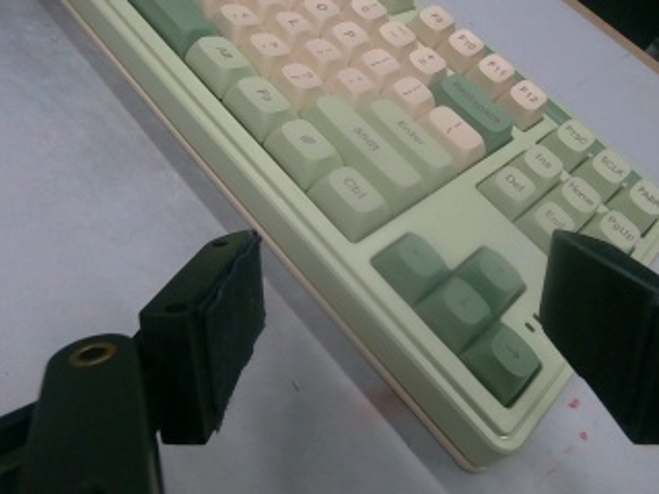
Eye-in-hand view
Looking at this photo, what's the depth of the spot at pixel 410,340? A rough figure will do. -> About 126 millimeters
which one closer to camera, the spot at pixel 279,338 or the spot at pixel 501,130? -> The spot at pixel 279,338
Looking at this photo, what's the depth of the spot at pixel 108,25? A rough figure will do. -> About 172 millimeters
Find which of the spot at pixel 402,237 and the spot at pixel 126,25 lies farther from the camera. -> The spot at pixel 126,25
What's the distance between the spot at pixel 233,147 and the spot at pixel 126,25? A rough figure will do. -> About 67 millimeters
